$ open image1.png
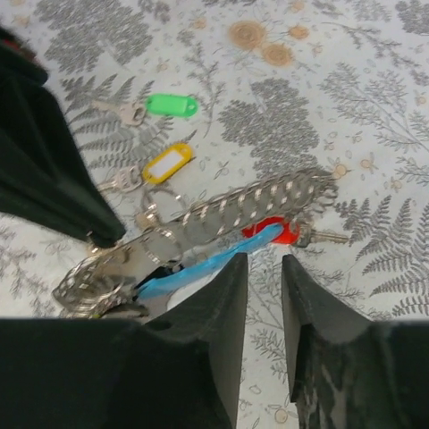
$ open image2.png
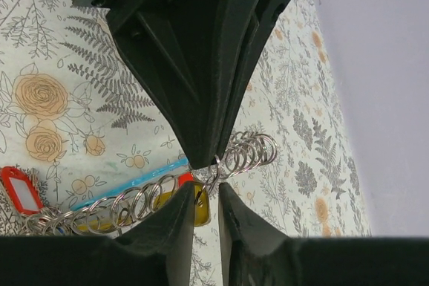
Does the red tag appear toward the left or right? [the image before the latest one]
right
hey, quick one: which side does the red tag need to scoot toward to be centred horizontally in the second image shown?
right
